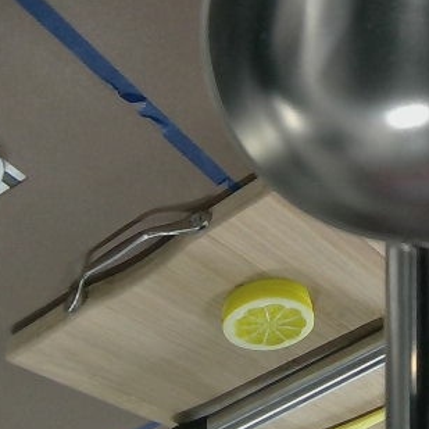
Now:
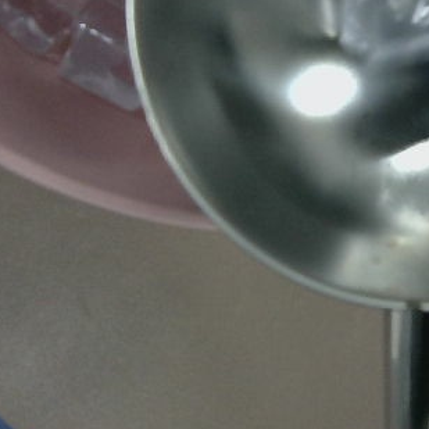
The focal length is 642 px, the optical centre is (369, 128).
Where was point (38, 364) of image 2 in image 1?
[154, 40]
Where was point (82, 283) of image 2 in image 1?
out of view
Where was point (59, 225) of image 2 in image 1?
out of view
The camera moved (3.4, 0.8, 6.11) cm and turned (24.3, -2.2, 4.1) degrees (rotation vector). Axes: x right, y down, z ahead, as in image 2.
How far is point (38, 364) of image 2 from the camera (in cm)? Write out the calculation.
Match in image 1: (154, 40)
Lens distortion: small
Corrected for the turn = (154, 40) rotated by (-24.3, 2.2, -4.1) degrees = (178, 333)
Disparity in x = 178 - 38 = 140 px
Pixels from centre = 178 - 369 = -191 px
Depth = (focal length * move right - pixels from centre * move ahead) / disparity = (642 * 3.4 - (-191) * 6.11) / 140 = (2182.8 - (-1167.01)) / 140 = 3349.81 / 140 = 23.9 cm
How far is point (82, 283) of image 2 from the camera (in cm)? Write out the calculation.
Match in image 1: out of view, so can't triangulate
Estimated depth: about 23.5 cm
